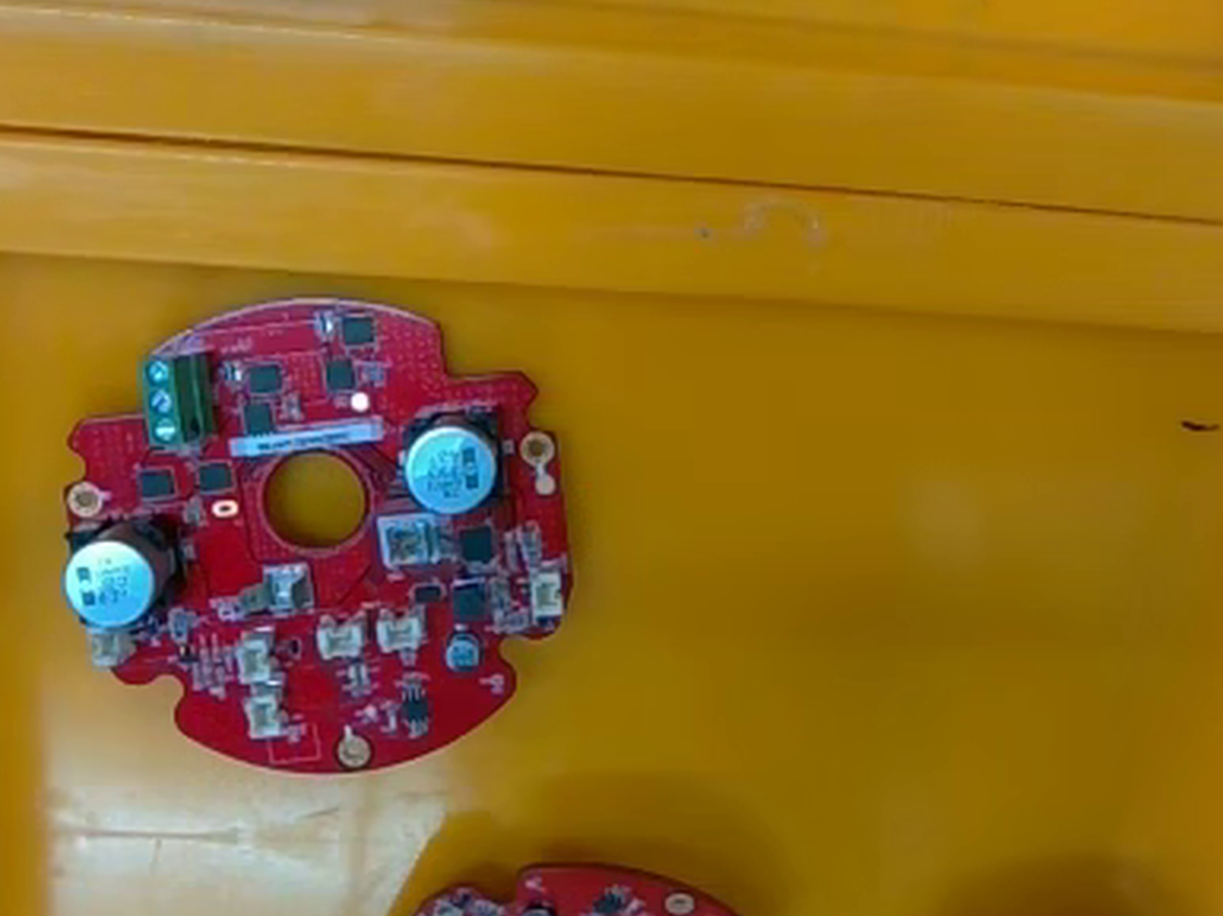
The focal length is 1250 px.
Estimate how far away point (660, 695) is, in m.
0.261
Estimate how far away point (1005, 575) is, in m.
0.257
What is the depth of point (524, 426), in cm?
23.4
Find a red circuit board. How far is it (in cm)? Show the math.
Pixel: (239, 603)
Edges: (293, 301), (342, 767)
Span in the image = √((342 - 293)² + (767 - 301)²) = 469 px
Actual span ≈ 9.1 cm
Distance from the camera = focal length × actual span / span in the image = 1250 × 9.1 / 469 = 24.3 cm
